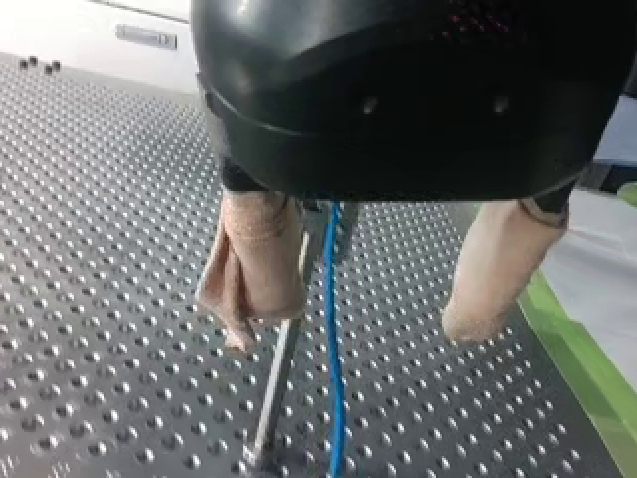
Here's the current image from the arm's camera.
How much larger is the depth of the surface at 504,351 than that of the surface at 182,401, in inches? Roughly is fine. 4 inches
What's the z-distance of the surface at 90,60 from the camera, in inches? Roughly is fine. 49 inches
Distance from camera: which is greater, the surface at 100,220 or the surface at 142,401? the surface at 100,220
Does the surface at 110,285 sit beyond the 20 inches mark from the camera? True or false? false
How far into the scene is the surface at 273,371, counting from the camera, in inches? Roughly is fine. 10 inches
